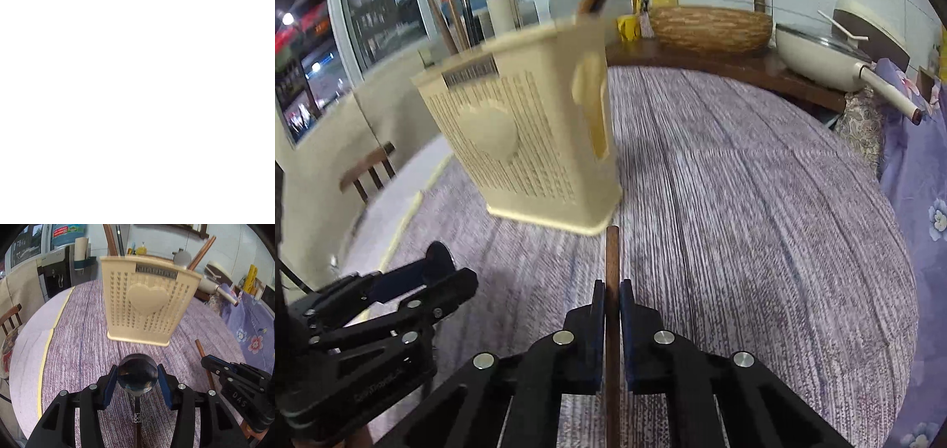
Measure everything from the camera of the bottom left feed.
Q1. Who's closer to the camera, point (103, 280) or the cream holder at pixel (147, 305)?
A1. point (103, 280)

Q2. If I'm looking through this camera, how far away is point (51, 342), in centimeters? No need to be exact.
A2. approximately 18 centimeters

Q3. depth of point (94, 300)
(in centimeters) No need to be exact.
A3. approximately 31 centimeters

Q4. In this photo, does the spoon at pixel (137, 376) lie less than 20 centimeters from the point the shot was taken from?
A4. yes

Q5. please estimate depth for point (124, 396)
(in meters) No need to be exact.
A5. approximately 0.14 meters

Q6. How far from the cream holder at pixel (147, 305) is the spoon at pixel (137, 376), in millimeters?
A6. approximately 101 millimeters

